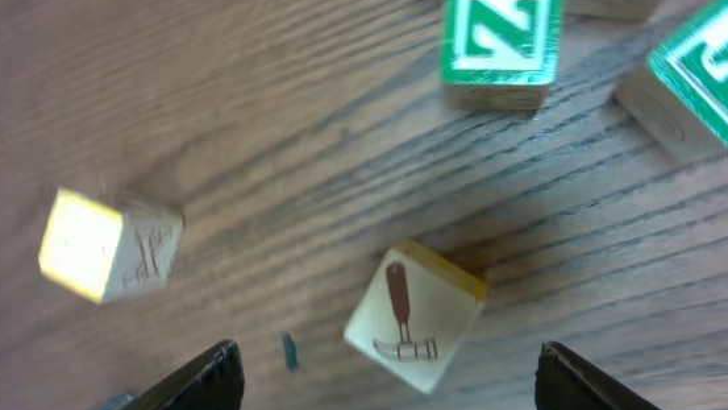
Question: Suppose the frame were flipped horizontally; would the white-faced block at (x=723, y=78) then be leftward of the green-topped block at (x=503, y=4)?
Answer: Yes.

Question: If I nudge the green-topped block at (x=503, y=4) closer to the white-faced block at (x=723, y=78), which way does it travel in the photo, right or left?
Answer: Right.

